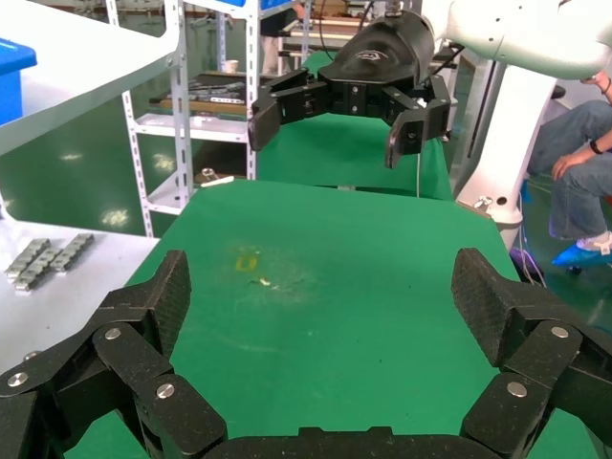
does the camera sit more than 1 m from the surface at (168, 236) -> no
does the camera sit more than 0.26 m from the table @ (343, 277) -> yes
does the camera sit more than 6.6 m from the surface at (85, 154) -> no
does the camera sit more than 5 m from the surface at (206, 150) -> no
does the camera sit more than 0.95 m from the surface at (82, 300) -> no
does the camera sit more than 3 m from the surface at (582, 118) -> no
